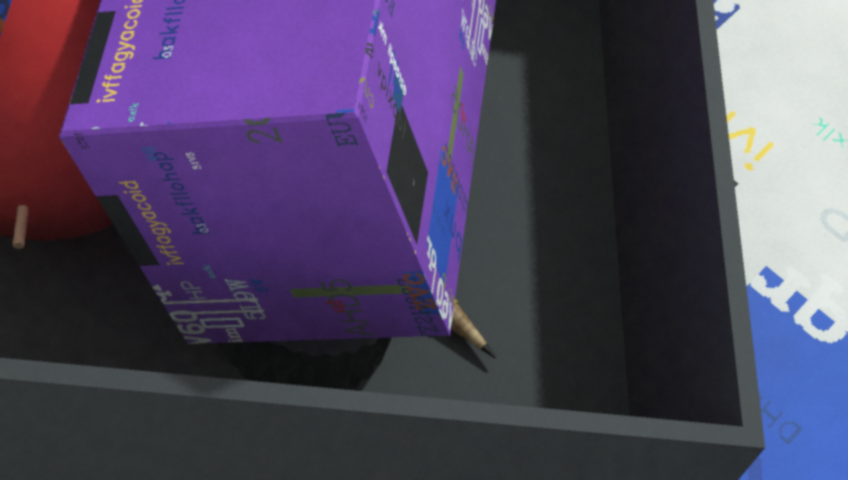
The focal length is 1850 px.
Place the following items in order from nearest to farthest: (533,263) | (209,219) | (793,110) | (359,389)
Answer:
(209,219) < (359,389) < (533,263) < (793,110)

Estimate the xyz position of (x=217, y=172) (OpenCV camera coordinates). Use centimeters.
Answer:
(-4.2, -1.4, 37.2)

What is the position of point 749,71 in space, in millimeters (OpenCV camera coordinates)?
(97, -50, 551)

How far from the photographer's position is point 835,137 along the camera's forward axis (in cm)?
54.5

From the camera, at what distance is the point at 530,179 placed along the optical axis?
20.04 inches

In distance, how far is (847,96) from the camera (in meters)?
0.554

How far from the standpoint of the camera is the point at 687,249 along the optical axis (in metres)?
0.445

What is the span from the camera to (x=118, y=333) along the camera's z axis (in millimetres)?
457

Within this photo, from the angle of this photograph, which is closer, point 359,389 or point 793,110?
point 359,389

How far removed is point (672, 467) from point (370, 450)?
0.217 ft

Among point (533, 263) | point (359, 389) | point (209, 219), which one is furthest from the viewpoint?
point (533, 263)

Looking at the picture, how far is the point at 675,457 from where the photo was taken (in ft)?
1.306

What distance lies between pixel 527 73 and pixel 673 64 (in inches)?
2.64

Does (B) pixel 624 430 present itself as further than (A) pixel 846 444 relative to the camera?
No

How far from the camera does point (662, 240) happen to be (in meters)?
0.464

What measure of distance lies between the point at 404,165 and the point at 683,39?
0.114 metres

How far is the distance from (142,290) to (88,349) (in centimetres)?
2.2

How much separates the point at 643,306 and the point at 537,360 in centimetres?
3.1

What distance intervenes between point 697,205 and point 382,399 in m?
0.103

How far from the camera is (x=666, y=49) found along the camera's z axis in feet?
1.569

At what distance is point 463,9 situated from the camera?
17.18 inches

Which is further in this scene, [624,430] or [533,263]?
[533,263]

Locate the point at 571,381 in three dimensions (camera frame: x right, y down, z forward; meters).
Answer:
(0.038, 0.037, 0.478)
